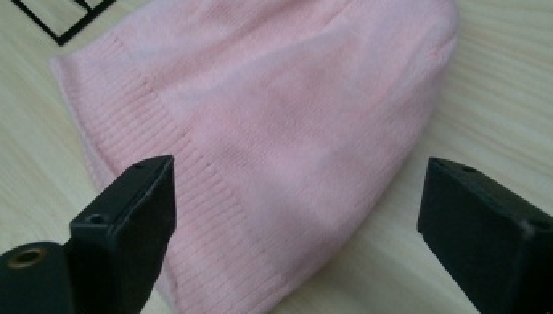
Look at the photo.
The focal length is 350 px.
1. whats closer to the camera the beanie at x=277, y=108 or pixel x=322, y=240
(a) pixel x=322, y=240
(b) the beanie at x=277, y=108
a
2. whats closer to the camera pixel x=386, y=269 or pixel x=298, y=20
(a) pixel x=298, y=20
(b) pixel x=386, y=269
b
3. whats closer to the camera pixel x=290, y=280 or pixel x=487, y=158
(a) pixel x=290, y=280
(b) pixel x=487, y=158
a
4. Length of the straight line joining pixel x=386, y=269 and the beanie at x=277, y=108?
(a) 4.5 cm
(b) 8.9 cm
b
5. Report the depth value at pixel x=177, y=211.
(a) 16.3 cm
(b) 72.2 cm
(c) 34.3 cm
a
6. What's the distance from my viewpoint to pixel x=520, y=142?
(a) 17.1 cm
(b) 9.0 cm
a
